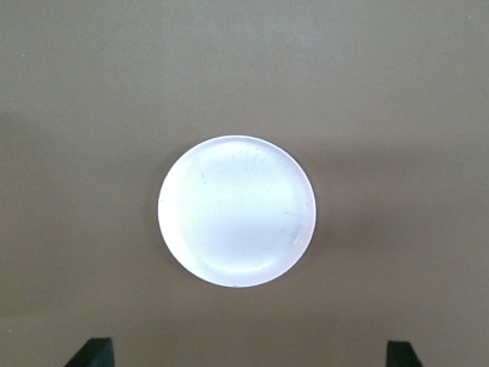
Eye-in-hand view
how far is the hand from the round pale-pink plate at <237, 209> at the finger tips
Answer:
approx. 399 millimetres
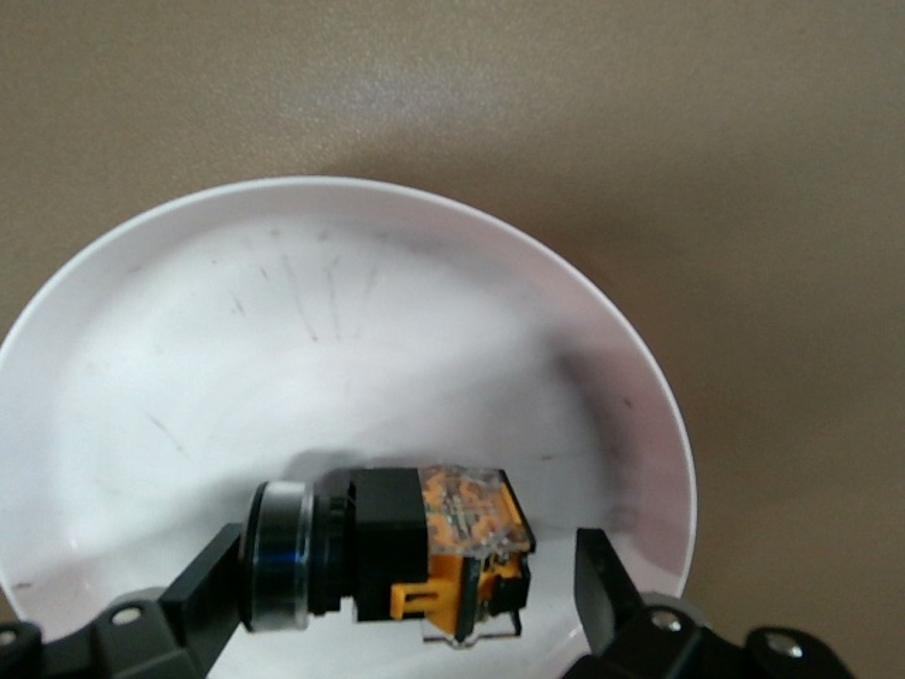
how far is the hand from the orange switch at <424, 532> at the finger tips
Answer:
approx. 40 millimetres
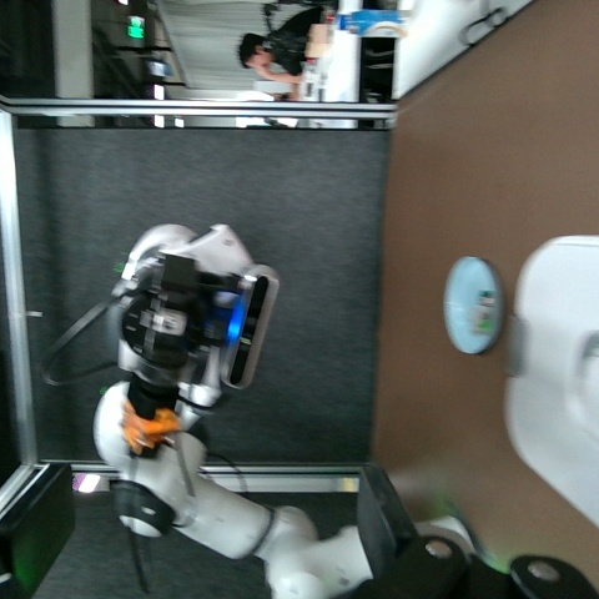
how far is the hand from the box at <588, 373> at the finger tips
Answer:
approx. 383 millimetres
